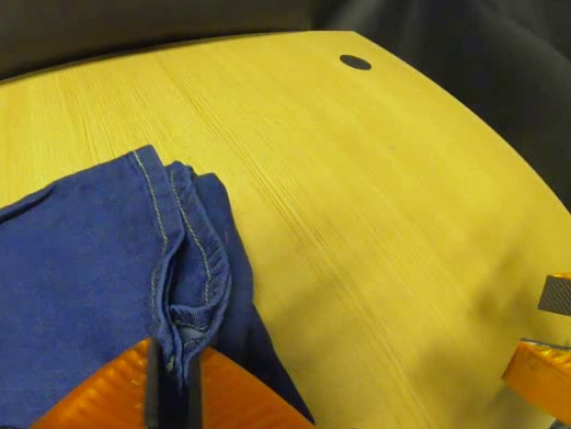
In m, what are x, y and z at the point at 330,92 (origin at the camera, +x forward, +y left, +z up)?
(0.439, -0.067, 0.179)

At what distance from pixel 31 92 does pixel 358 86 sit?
0.442 m

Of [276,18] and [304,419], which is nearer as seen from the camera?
[304,419]

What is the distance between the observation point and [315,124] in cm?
38.4

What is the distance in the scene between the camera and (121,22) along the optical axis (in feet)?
1.229

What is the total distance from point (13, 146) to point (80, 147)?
0.248ft

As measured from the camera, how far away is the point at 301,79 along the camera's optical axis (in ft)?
1.461

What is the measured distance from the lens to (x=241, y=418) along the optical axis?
3.60 inches

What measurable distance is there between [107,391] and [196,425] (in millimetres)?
36

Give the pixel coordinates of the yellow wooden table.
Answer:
(380,225)

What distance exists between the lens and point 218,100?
1.221 ft

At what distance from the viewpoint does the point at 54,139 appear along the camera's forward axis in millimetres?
278

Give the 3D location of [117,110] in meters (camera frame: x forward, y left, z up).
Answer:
(0.325, 0.172, 0.128)

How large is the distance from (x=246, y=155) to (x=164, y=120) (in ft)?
0.313

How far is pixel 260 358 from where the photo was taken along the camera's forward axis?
0.657 feet

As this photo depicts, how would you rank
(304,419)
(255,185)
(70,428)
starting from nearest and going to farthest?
(70,428) → (304,419) → (255,185)

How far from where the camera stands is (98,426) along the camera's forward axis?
2.92 inches

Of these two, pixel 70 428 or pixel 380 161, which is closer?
pixel 70 428
